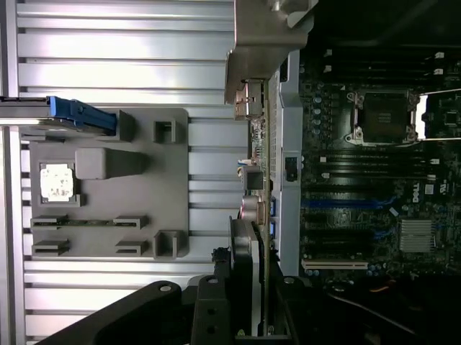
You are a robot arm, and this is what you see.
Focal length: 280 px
Determine whether the small silver chip located at (56, 176) is wider than 3 cm.
[a] Yes
[b] No
a
Which one is closer to the lens, the small silver chip located at (56, 176) or the blue clip located at (82, 114), in this image?
[a] the blue clip
[b] the small silver chip
a
